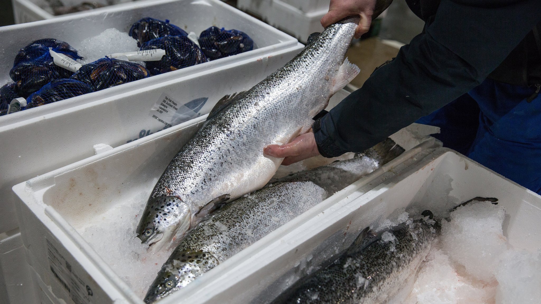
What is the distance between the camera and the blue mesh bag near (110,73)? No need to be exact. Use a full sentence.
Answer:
The estimated depth of the blue mesh bag near (110,73) from the camera is 1.16 m.
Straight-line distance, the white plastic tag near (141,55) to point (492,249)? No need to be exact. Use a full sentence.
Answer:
Taking depth into account, the white plastic tag near (141,55) and point (492,249) are 0.91 m apart.
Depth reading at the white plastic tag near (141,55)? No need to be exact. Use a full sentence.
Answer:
The white plastic tag near (141,55) sits 1.28 m from the camera.
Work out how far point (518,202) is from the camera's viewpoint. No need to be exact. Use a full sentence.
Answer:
Along the camera's viewing axis, point (518,202) is 1.02 m out.
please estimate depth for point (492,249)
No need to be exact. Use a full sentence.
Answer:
The distance from the camera to point (492,249) is 0.97 m.
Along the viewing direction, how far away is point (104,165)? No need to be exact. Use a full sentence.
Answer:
Point (104,165) has a depth from the camera of 1.00 m.
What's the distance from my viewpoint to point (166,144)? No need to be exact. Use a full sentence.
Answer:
The image puts point (166,144) at a depth of 1.09 m.
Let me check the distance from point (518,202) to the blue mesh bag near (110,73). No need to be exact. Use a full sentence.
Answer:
Measured in 3D, the distance from point (518,202) to the blue mesh bag near (110,73) is 0.90 m.
